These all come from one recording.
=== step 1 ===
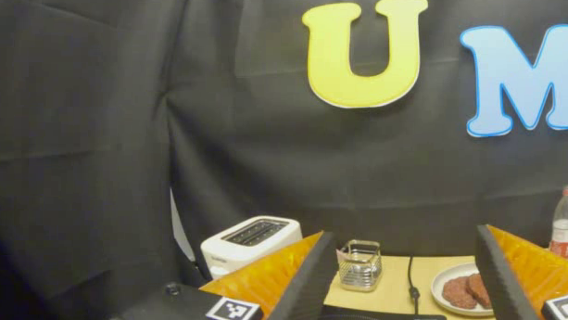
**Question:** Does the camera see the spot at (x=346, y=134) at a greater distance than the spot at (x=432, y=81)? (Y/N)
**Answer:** Y

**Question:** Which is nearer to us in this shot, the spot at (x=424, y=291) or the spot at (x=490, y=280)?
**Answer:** Of the spot at (x=490, y=280) and the spot at (x=424, y=291), the one nearer the lens is the spot at (x=490, y=280).

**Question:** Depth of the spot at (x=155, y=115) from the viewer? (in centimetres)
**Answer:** The distance from the camera to the spot at (x=155, y=115) is 95.6 centimetres.

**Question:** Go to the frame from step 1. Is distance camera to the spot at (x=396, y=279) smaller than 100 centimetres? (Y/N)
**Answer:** Y

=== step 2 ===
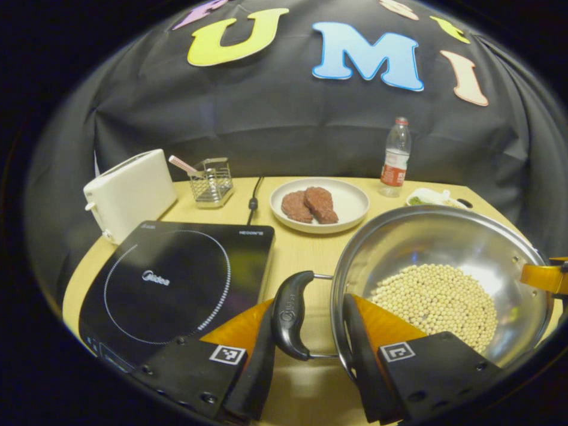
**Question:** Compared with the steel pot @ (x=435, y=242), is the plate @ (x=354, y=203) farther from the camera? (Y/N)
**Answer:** Y

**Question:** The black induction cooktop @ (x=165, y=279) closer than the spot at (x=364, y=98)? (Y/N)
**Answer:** Y

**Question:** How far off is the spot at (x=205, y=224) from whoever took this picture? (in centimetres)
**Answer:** The z-distance from the camera to the spot at (x=205, y=224) is 29.1 centimetres.

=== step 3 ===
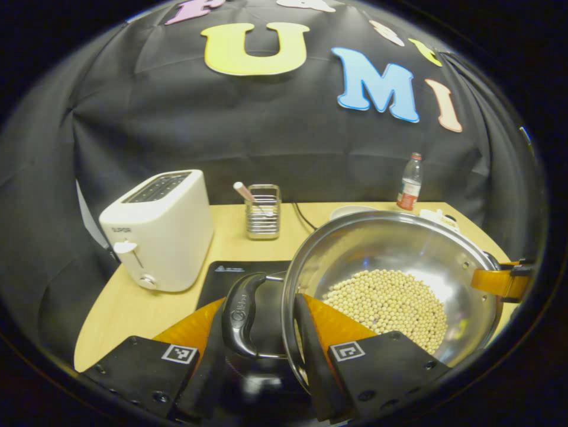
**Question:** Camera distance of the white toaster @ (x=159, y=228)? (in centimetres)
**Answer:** The image puts the white toaster @ (x=159, y=228) at a depth of 20.3 centimetres.

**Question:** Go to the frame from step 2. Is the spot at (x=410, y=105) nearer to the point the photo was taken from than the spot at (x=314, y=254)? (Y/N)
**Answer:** N

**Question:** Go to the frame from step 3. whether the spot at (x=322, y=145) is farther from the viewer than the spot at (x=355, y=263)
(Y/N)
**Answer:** Y

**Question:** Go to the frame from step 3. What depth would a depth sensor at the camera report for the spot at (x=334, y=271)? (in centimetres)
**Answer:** The camera sees the spot at (x=334, y=271) at a depth of 21.3 centimetres.

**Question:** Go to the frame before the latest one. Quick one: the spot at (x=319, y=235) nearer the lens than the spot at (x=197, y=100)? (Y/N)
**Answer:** Y

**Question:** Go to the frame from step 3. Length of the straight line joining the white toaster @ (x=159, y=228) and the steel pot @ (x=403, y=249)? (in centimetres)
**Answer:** Going straight from the white toaster @ (x=159, y=228) to the steel pot @ (x=403, y=249) covers 33.7 centimetres.

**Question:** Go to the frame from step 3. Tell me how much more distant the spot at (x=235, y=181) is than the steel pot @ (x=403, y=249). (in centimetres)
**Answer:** The depth gap between the steel pot @ (x=403, y=249) and the farther spot at (x=235, y=181) is 31.0 centimetres.

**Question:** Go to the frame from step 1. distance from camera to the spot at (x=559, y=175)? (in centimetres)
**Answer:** The spot at (x=559, y=175) has a depth from the camera of 47.7 centimetres.

